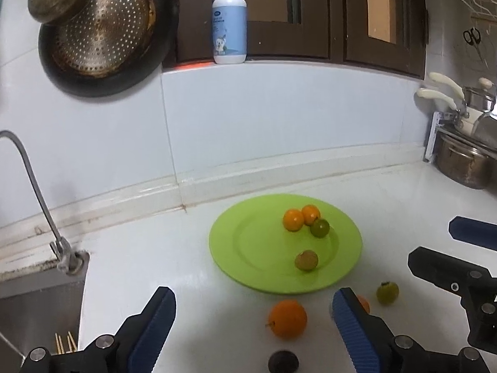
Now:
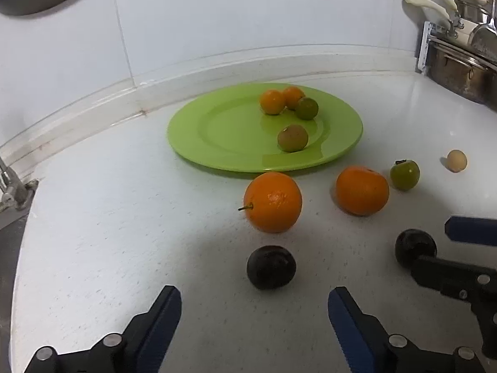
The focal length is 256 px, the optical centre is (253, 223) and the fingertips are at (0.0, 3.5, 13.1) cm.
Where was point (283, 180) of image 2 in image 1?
[296, 308]
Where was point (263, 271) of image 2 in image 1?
[277, 366]
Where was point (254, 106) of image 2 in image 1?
[278, 219]
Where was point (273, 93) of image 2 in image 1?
[294, 213]
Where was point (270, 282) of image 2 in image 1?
[280, 371]
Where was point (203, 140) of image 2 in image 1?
[237, 254]
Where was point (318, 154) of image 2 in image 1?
[325, 276]
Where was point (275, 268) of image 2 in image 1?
[286, 363]
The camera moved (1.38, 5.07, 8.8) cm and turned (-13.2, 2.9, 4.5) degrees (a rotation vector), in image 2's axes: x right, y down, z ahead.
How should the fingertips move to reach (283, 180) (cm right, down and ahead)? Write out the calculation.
In image 1: (296, 308)
Lens distortion: too large to triangulate
Depth by eye ~ 16.4 cm
Right of the camera = (x - centre x) * depth / focal length = (283 - 253) * 16.4 / 256 = 1.9 cm
Down from the camera = (y - centre y) * depth / focal length = (180 - 223) * 16.4 / 256 = -2.8 cm
From the fingertips = (right, down, depth) - fingertips = (1.9, -2.8, 16.4) - (0.0, 3.5, 13.1) = (1.9, -6.3, 3.3) cm
Between the fingers? no
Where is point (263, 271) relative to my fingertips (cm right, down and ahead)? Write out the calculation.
In image 1: (277, 366)
Lens distortion: too large to triangulate
Depth by eye ~ 13.7 cm
Right of the camera = (x - centre x) * depth / focal length = (263 - 253) * 13.7 / 256 = 0.5 cm
Down from the camera = (y - centre y) * depth / focal length = (271 - 223) * 13.7 / 256 = 2.6 cm
From the fingertips = (right, down, depth) - fingertips = (0.5, 2.6, 13.7) - (0.0, 3.5, 13.1) = (0.5, -0.9, 0.6) cm
Between the fingers? maybe
